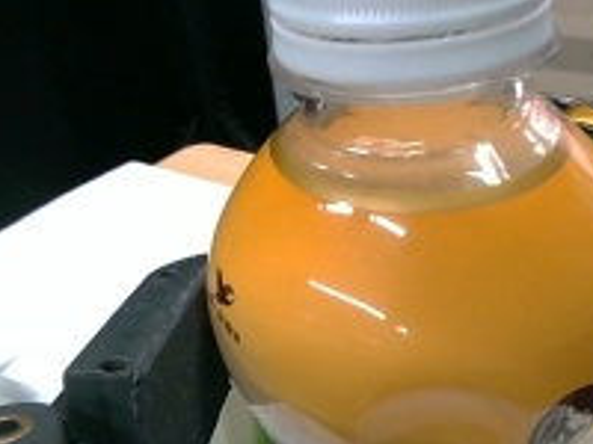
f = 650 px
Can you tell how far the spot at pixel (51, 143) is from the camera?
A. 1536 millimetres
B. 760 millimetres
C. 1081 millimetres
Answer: A. 1536 millimetres
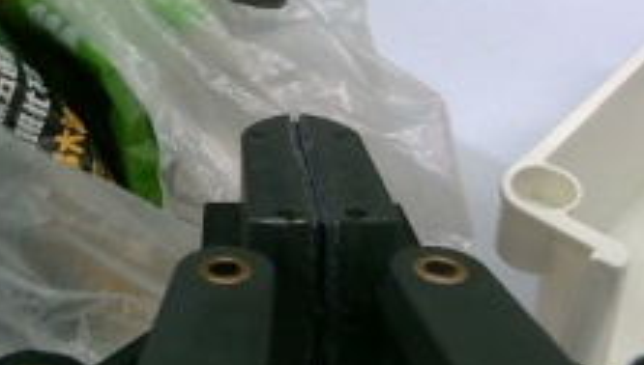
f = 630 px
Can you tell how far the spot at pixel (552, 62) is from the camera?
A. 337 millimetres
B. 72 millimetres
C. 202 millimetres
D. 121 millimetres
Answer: A. 337 millimetres
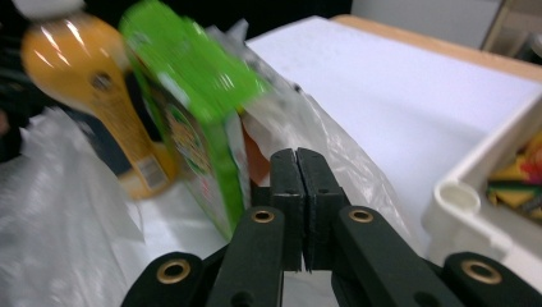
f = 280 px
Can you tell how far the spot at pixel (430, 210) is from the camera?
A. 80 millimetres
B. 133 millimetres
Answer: B. 133 millimetres
